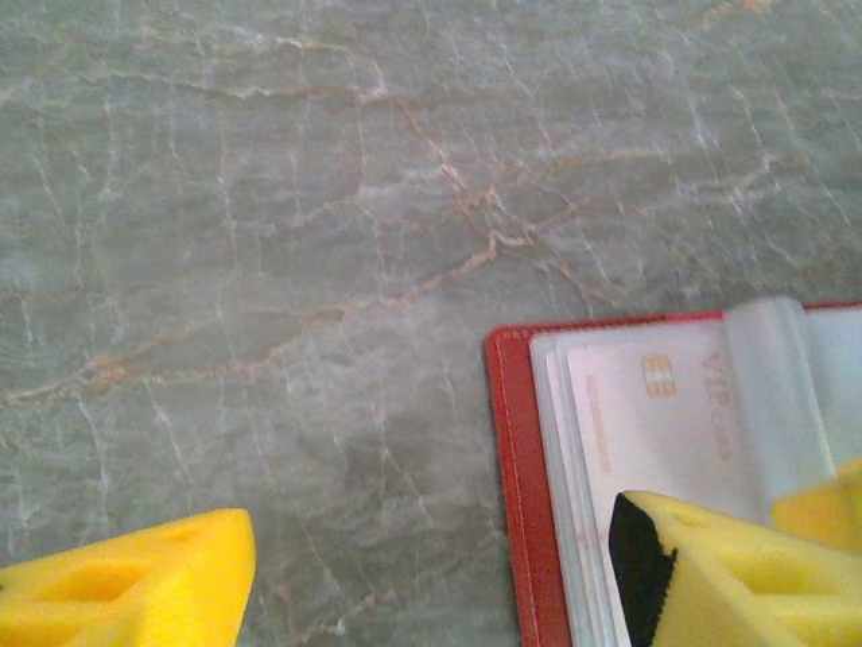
- Is the robot's tool lined up with the smooth pale card at 660,406, allowing 3.5 centimetres of error? Reply YES or NO.
- NO
- How far should I advance the hand so its fingertips are level with the smooth pale card at 660,406?
- Something like 5.9 centimetres.
